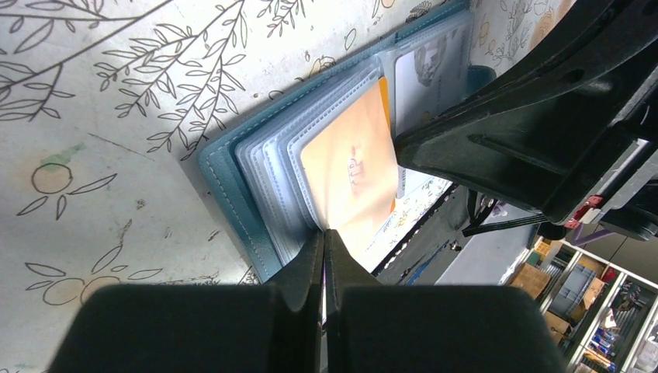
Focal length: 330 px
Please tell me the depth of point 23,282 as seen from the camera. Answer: 8.9 centimetres
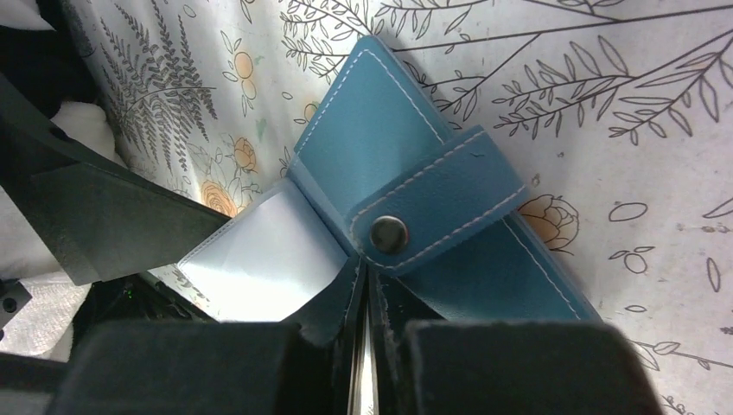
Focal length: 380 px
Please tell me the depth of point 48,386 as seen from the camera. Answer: 7.4 centimetres
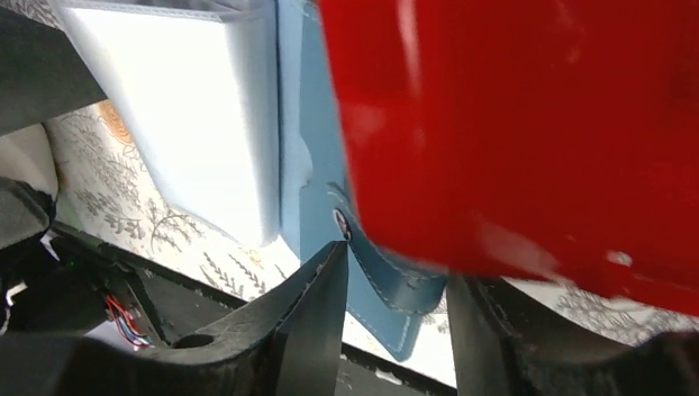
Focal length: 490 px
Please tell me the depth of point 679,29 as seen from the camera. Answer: 7.7 centimetres
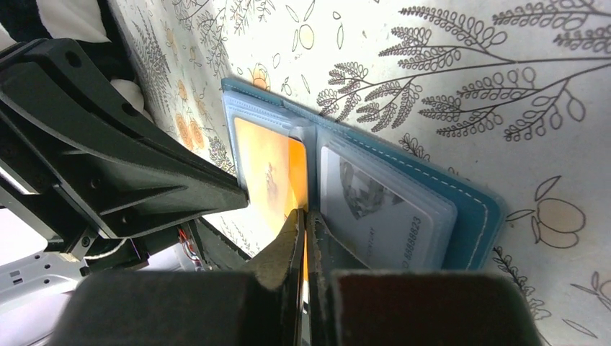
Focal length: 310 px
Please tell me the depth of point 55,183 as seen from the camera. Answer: 15.1 centimetres
